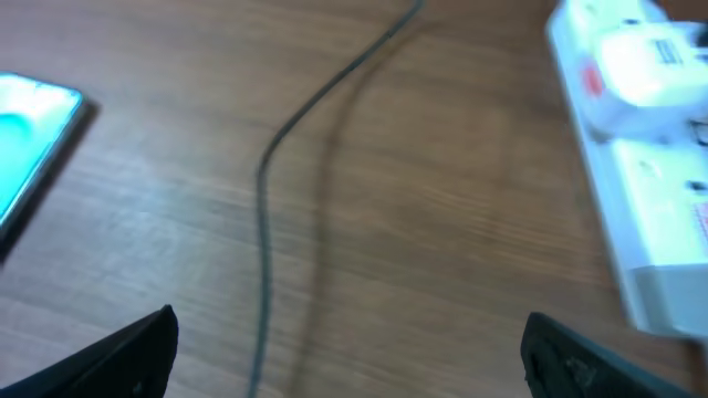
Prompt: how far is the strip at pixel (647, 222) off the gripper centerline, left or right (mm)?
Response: 148 right

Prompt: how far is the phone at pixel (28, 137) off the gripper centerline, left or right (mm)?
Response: 193 left

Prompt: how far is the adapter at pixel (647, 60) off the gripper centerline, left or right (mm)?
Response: 142 right

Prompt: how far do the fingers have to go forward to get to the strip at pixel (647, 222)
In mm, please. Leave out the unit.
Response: 86

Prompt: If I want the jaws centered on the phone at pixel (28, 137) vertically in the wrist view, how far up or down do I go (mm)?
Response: 16 up

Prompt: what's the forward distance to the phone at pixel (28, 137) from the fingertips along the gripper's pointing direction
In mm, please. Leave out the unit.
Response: 134

